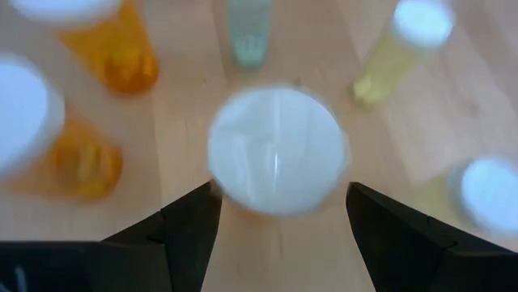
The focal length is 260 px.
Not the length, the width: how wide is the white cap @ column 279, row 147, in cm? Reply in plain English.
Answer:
To fit around the white cap @ column 279, row 147, the fingers should spread 4.7 cm.
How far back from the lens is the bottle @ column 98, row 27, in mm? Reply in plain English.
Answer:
The z-distance from the camera to the bottle @ column 98, row 27 is 113 mm.
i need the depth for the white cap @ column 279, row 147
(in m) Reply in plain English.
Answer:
Looking through the camera, the white cap @ column 279, row 147 is about 0.090 m away.
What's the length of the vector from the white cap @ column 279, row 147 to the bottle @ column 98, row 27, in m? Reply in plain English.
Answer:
distance from the white cap @ column 279, row 147 to the bottle @ column 98, row 27 is roughly 0.096 m
